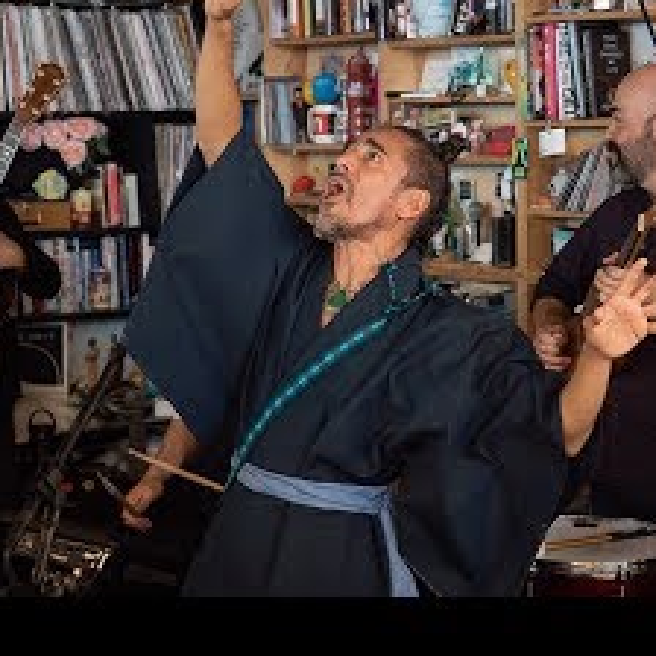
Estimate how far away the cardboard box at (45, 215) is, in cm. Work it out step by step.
Edges: (14, 213), (72, 214)
True size ~ 20.5 cm
Apparent size = sqrt((72 - 14)**2 + (214 - 213)**2) = 58 px
Focal length ~ 1850 px
Depth = focal length * true size / apparent size = 1850 * 20.5 / 58 = 653.9 cm
